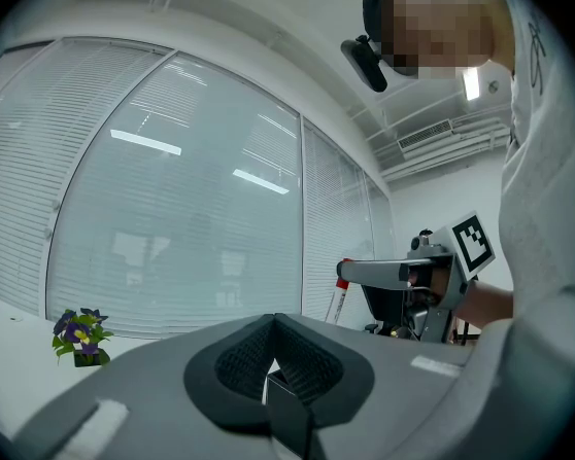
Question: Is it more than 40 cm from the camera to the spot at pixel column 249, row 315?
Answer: Yes.

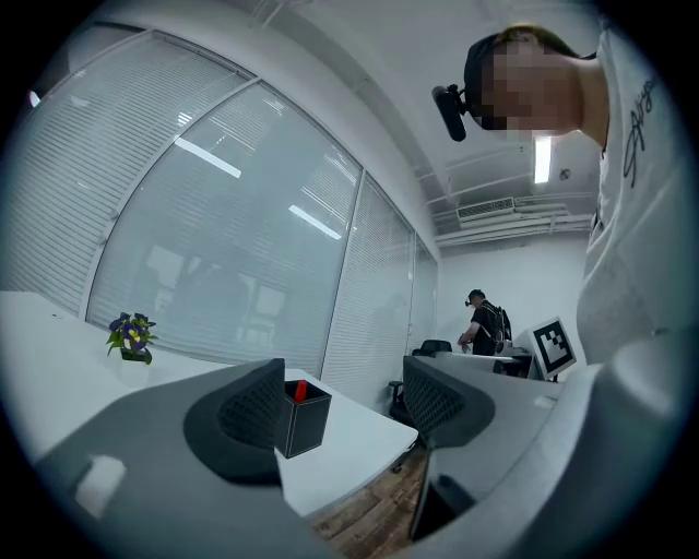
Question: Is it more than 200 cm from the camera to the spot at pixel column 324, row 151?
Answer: No.

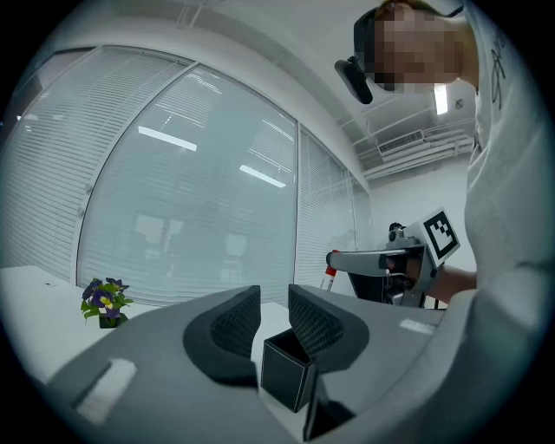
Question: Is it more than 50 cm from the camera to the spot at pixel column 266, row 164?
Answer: Yes.

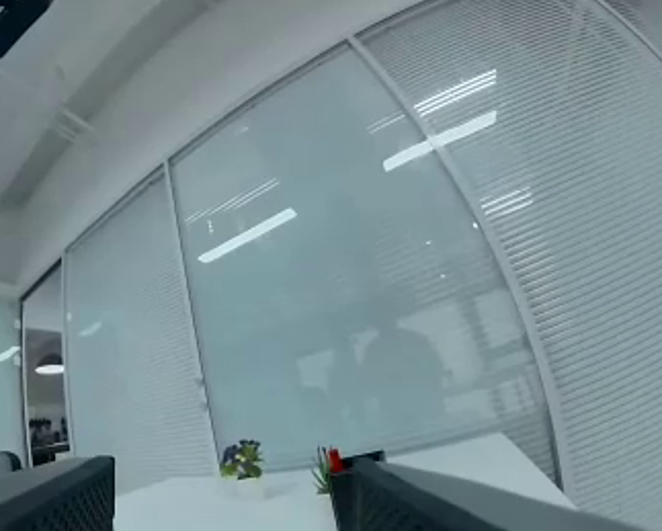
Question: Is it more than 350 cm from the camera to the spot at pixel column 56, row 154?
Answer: No.

